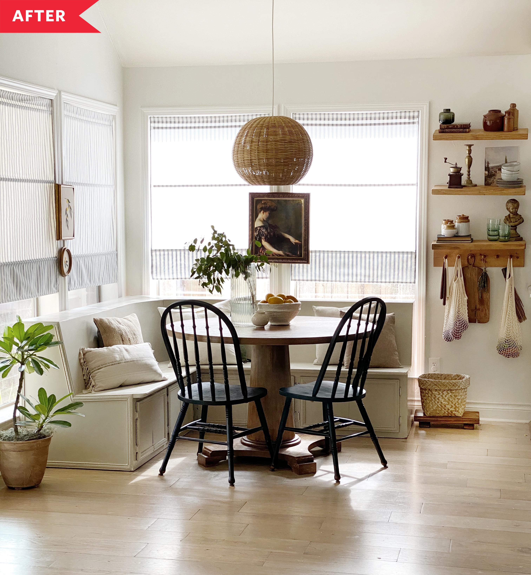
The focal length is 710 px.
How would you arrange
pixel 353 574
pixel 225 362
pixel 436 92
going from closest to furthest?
pixel 353 574 → pixel 225 362 → pixel 436 92

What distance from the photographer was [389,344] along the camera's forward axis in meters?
4.68

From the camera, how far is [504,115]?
4.80 m

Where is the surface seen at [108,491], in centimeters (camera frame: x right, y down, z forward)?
(-79, 102, 357)

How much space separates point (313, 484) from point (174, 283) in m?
2.35

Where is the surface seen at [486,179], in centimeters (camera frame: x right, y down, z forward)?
(153, -75, 493)

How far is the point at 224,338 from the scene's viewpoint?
3.70 metres

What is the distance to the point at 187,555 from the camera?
2781 mm

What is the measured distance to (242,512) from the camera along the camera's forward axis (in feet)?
10.6

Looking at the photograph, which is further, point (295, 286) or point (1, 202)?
point (295, 286)

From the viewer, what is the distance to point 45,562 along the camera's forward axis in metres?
2.74

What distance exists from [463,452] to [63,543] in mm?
2379

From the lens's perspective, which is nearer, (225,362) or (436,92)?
(225,362)

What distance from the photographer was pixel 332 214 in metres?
5.24

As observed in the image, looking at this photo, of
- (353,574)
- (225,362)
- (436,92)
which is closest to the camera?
(353,574)

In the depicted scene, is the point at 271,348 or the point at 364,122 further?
the point at 364,122

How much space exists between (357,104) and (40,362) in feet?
9.44

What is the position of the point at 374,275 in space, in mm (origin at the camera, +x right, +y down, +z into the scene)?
(795, -91, 5191)

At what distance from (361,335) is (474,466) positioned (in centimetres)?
100

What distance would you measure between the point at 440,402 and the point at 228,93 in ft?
8.84

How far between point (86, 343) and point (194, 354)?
26.6 inches

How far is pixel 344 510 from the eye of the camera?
3256 mm

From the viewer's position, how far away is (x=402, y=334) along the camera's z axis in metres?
4.87
